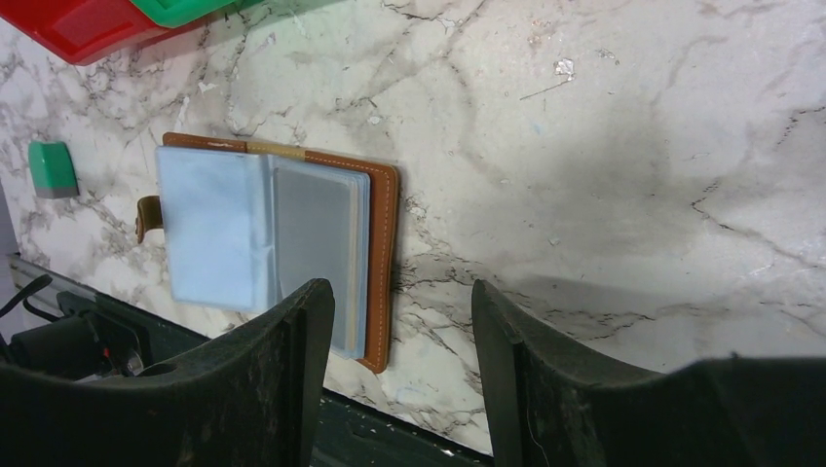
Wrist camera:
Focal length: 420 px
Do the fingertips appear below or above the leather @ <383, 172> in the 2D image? below
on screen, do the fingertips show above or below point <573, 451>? above
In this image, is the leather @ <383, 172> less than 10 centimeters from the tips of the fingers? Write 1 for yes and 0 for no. 1
